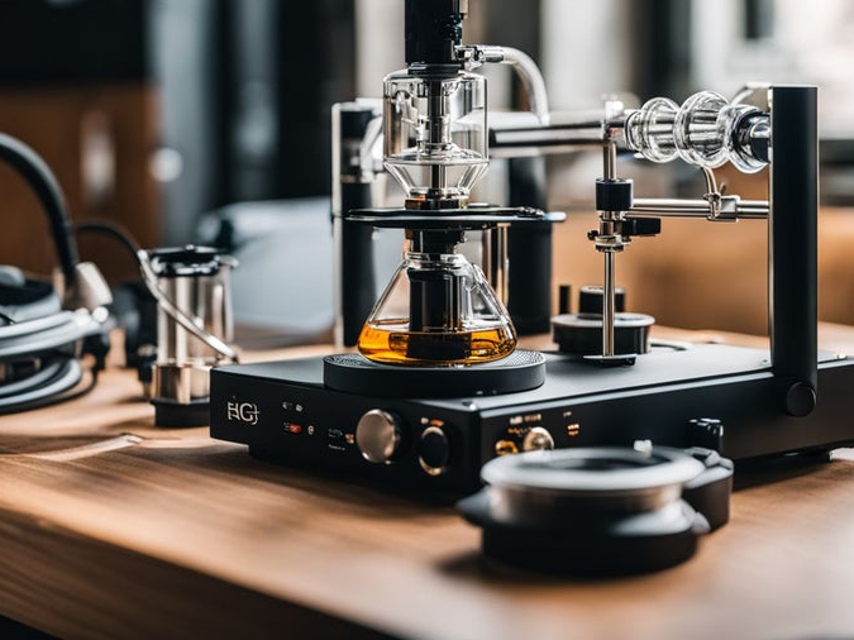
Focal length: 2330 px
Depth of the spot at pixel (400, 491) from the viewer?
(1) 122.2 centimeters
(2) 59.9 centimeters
1
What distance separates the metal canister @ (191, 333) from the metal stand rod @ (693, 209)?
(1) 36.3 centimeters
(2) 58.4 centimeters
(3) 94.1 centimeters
1
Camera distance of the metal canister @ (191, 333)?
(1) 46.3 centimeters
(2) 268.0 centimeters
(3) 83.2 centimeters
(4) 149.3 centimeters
4
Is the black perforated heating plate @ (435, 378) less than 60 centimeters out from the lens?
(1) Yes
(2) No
2
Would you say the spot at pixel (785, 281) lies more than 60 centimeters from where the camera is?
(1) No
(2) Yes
2
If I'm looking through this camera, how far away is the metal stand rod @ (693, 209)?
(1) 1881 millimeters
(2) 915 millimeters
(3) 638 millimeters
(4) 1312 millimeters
4
